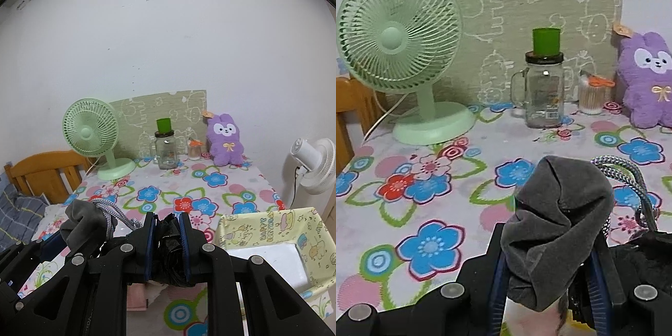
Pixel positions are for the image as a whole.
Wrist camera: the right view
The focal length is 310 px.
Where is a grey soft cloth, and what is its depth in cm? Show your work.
Location: (562, 204)
Endpoints: (514, 213), (590, 251)
Apparent size = √((590 - 514)² + (251 - 213)²) = 85 px
Actual size ≈ 2.9 cm
Depth = focal length · actual size / apparent size = 310 · 2.9 / 85 = 10.6 cm
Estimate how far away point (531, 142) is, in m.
0.547
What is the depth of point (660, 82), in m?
0.579
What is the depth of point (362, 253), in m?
0.310
